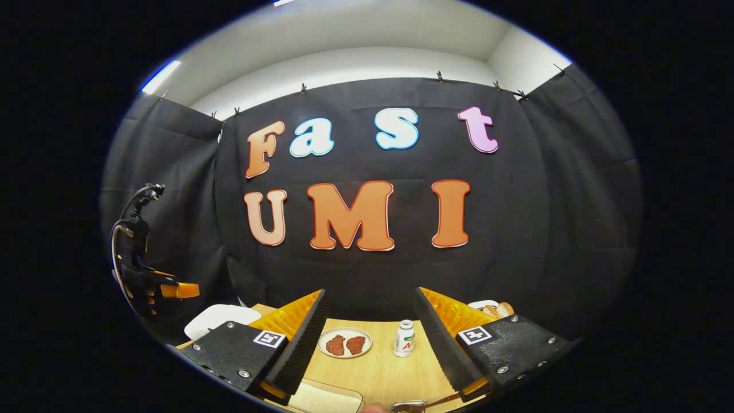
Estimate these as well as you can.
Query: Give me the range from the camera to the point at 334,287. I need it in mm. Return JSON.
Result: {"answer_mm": 754}
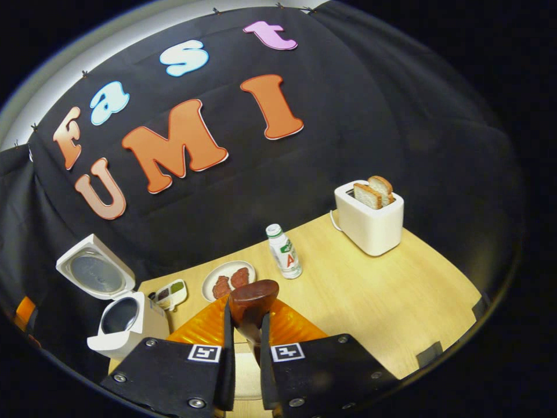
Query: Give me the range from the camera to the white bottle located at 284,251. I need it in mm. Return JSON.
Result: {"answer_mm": 455}
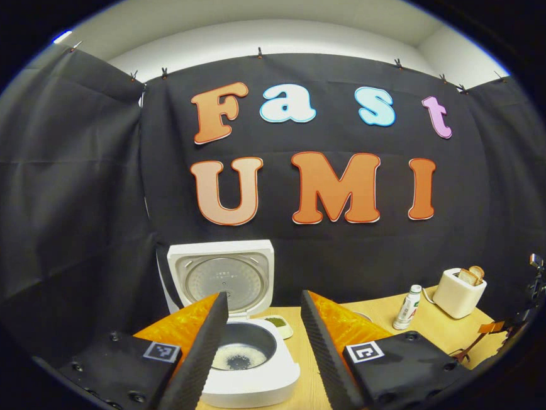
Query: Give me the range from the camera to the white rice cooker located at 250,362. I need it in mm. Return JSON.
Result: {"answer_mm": 380}
